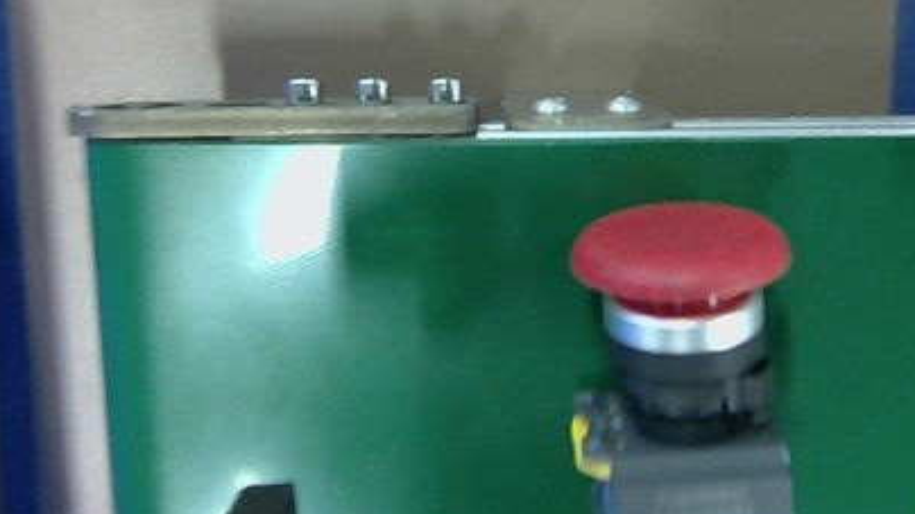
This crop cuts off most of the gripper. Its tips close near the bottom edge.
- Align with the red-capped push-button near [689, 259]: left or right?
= right
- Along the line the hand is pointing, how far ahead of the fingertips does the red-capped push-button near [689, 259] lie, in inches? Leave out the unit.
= 1.6
